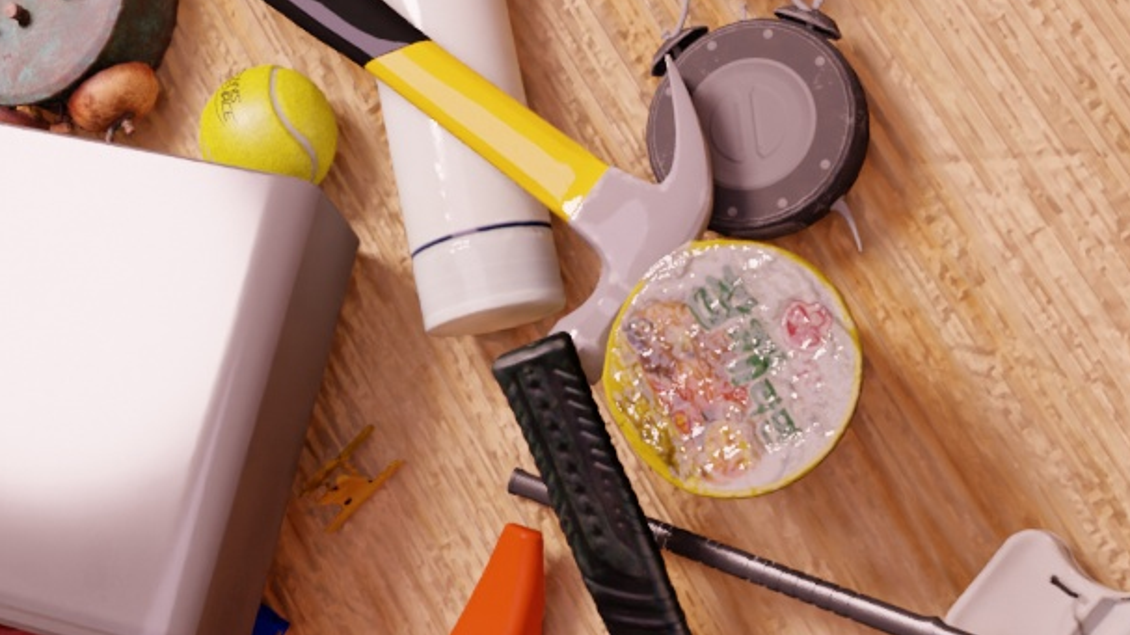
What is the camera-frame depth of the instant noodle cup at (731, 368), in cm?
69.7
